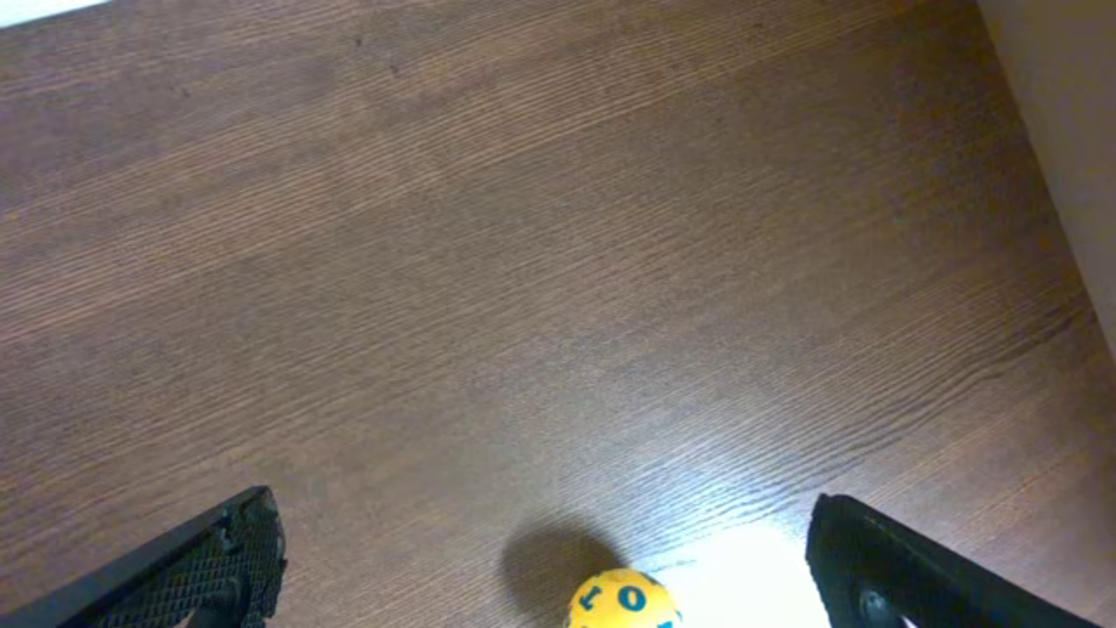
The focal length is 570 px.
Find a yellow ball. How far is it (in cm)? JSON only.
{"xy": [621, 600], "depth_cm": 28.4}
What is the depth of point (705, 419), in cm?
35.8
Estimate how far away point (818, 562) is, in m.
0.093
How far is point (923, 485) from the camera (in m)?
0.394
